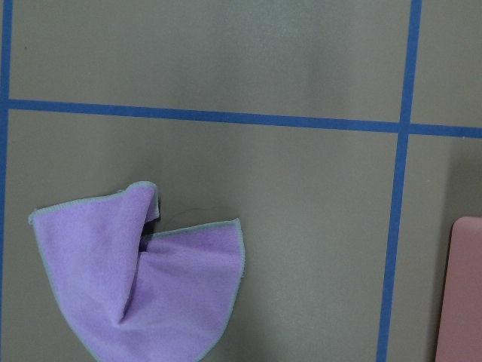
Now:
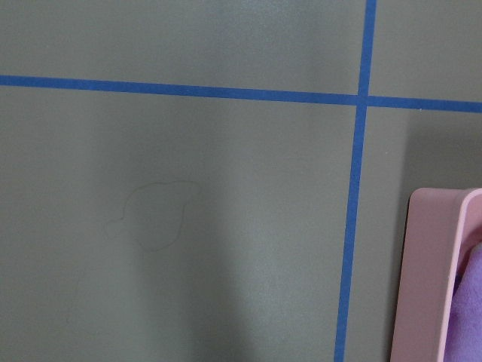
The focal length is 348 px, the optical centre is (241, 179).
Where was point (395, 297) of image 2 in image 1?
[436, 326]
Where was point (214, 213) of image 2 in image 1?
[253, 240]
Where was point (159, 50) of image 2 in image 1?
[201, 79]
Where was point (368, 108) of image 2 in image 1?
[410, 136]
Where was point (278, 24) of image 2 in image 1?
[319, 53]
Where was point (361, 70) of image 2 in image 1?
[403, 98]
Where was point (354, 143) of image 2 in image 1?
[395, 171]
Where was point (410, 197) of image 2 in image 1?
[452, 226]
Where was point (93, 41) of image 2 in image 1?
[137, 69]
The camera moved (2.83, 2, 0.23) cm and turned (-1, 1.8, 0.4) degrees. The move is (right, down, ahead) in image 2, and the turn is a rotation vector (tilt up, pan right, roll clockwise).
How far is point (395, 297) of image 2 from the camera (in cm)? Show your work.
In image 1: (436, 326)
Lens distortion: small
Without the rotation = (436, 326) rotated by (1, -1.8, -0.4) degrees = (422, 315)
Disparity in x = 422 - 395 = 27 px
Pixels from centre = 422 - 241 = 181 px
Depth = (focal length · move right - pixels from centre · move ahead) / disparity = (348 · 2.83 - 181 · 0.23) / 27 = (984.84 - 41.63) / 27 = 943.21 / 27 = 34.9 cm
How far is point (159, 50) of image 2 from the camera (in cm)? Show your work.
In image 1: (201, 79)
Lens distortion: small
Without the rotation = (201, 79) rotated by (1, -1.8, -0.4) degrees = (189, 72)
Disparity in x = 189 - 159 = 30 px
Pixels from centre = 189 - 241 = -52 px
Depth = (focal length · move right - pixels from centre · move ahead) / disparity = (348 · 2.83 - (-52) · 0.23) / 30 = (984.84 - (-11.96)) / 30 = 996.8 / 30 = 33.2 cm
